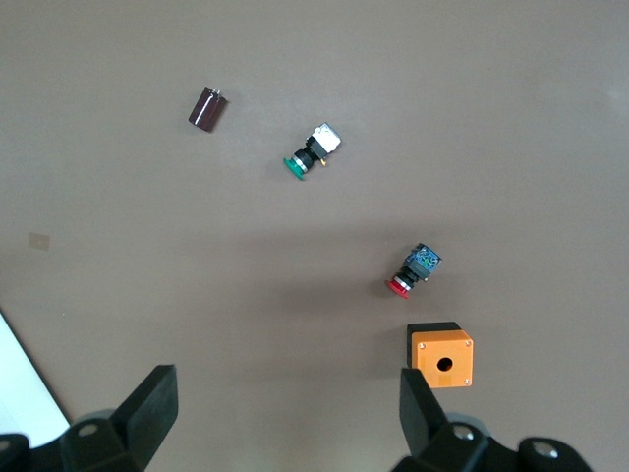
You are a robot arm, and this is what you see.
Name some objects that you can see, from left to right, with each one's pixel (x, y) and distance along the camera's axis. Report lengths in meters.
white panel: [28, 407], 0.548 m
dark brown cylindrical capacitor: [210, 104], 0.497 m
orange box: [443, 352], 0.519 m

